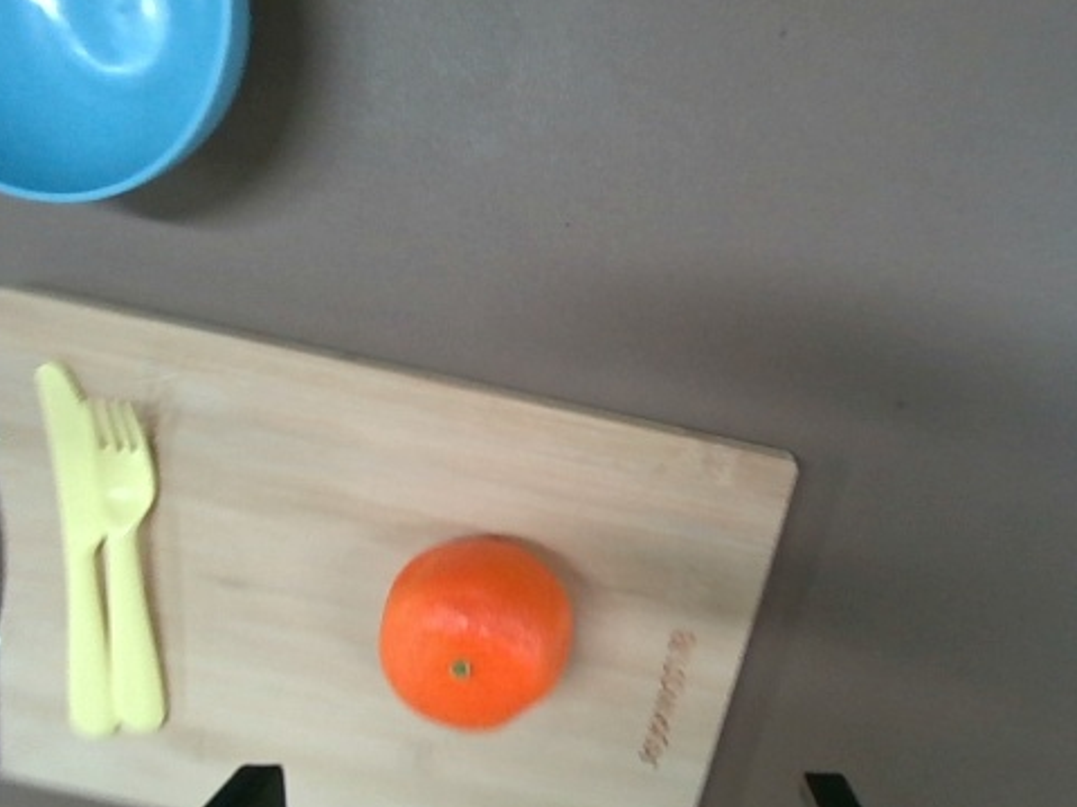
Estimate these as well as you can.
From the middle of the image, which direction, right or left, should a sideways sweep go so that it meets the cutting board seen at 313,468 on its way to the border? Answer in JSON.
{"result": "left"}
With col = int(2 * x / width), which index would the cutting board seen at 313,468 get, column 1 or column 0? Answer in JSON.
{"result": "column 0"}
